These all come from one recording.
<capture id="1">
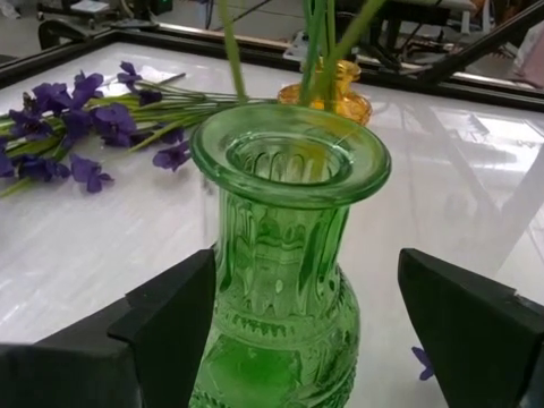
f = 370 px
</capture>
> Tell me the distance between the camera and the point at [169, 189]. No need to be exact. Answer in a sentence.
Its depth is about 12 inches.
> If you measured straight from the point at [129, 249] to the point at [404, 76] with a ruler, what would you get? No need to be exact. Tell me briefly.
19 inches or so.
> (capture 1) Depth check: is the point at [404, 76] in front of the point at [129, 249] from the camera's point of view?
Nope.
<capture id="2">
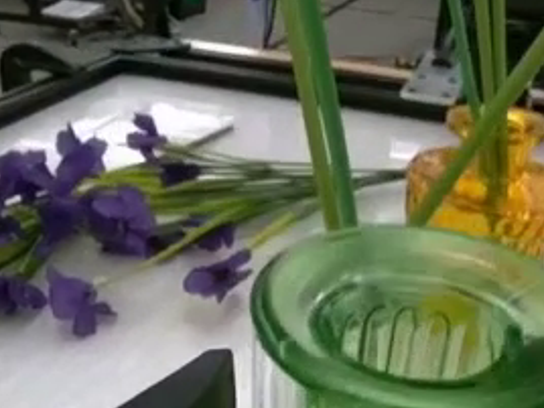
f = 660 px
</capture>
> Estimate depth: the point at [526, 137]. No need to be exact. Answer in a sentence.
The point at [526, 137] sits about 11 inches away.
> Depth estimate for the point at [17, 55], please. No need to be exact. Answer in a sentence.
The point at [17, 55] sits about 25 inches away.
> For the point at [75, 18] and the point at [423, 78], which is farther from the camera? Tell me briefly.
Probably the point at [75, 18].
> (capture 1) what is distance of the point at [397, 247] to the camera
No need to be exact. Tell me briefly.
11 inches, roughly.
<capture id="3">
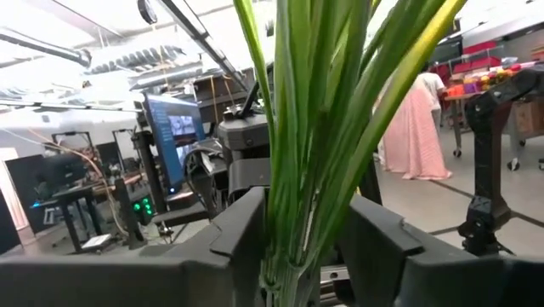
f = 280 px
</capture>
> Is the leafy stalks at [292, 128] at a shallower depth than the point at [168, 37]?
Yep.
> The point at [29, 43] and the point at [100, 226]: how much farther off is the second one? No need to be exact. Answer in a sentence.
The point at [100, 226] is farther by 43 inches.
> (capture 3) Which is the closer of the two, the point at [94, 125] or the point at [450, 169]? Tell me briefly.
Looks like the point at [450, 169].
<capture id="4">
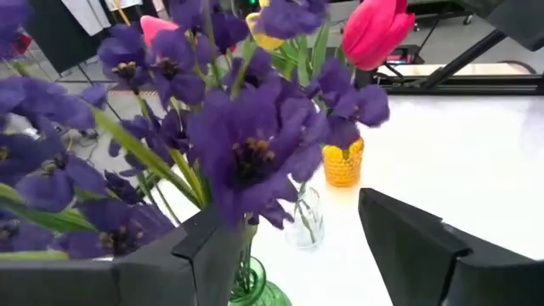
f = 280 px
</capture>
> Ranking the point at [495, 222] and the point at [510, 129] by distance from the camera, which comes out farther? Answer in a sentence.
The point at [510, 129] is further away.
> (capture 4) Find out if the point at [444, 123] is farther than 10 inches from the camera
Yep.
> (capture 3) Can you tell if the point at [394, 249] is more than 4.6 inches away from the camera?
Nope.
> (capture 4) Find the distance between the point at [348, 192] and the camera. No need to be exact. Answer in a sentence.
The camera is 19 inches from the point at [348, 192].
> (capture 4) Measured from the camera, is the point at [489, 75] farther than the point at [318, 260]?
Yep.
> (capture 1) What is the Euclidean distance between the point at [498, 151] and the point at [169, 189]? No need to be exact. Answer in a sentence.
That's roughly 15 inches.
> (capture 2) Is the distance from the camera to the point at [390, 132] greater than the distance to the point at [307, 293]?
Yep.
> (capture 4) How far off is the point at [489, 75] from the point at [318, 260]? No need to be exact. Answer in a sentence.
I'd say 24 inches.
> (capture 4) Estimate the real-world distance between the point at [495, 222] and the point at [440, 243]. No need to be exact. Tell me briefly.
Approximately 17 inches.
